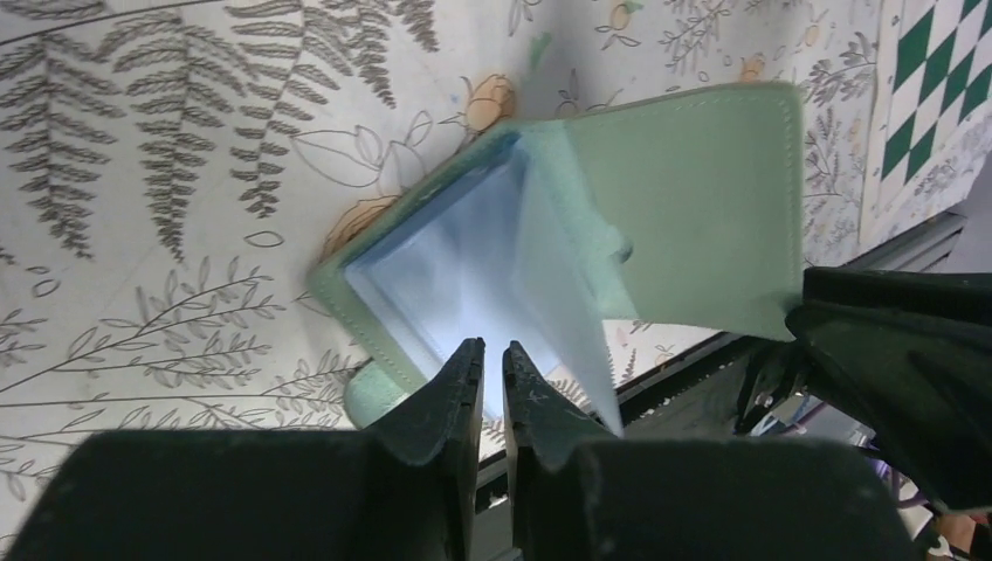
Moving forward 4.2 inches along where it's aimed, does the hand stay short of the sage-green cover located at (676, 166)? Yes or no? No.
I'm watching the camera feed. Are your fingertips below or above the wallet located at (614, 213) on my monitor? Below.
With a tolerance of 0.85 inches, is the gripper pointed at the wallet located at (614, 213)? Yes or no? No.
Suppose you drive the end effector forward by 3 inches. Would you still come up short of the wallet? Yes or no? No.
